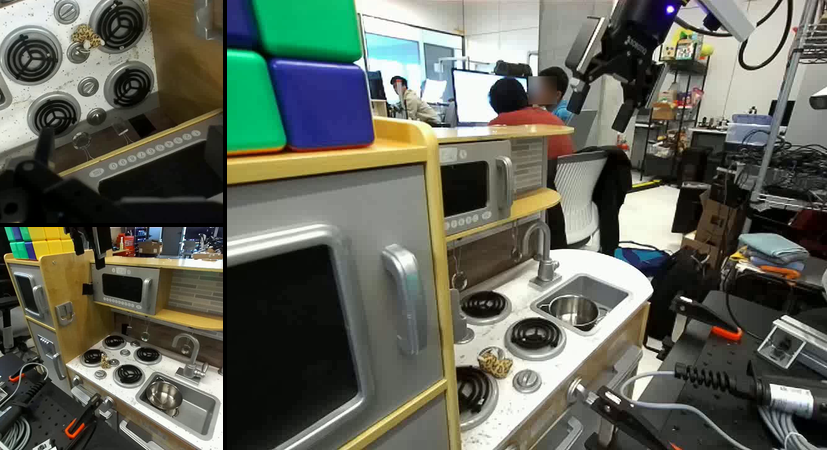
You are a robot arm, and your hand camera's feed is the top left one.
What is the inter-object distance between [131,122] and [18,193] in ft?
2.192

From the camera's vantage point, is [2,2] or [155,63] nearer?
[2,2]

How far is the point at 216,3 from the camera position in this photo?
43.2 centimetres

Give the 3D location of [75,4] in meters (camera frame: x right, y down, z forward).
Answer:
(-0.074, -0.216, 0.555)

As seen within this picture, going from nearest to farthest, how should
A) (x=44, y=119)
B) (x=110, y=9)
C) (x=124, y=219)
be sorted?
1. (x=124, y=219)
2. (x=110, y=9)
3. (x=44, y=119)

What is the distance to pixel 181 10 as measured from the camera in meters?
0.524

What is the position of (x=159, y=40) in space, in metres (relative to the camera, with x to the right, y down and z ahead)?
(0.107, -0.161, 0.642)

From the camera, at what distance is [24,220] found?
10.3 cm

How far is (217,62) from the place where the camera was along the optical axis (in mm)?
491

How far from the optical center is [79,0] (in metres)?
0.560

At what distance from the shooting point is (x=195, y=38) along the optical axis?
20.45 inches

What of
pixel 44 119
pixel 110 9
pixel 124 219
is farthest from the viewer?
pixel 44 119

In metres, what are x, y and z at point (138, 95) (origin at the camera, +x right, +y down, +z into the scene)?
(0.066, -0.040, 0.720)

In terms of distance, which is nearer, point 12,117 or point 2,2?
point 2,2

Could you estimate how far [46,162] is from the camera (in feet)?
0.413

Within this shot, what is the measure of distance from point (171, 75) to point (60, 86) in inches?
10.02

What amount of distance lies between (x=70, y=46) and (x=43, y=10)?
0.309ft

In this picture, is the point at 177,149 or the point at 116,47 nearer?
the point at 177,149

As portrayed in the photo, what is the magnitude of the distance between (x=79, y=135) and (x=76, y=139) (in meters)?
0.015

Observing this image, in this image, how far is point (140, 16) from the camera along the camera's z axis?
0.608 metres

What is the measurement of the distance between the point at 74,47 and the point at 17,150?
30.0cm

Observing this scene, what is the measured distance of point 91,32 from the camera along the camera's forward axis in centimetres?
59.6

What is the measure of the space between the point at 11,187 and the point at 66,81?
0.552 m
